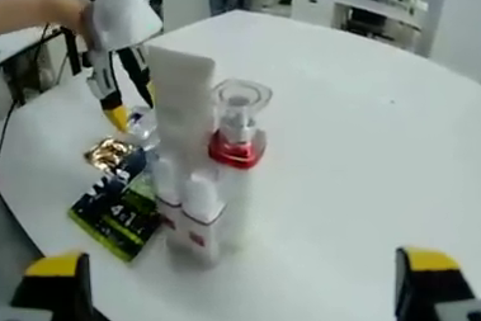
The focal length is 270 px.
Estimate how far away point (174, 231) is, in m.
0.220
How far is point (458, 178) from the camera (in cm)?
34.1
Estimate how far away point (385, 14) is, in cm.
199.4
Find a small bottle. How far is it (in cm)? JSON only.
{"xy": [203, 204], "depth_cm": 18.1}
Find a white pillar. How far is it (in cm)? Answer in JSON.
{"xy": [452, 15], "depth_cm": 169.8}
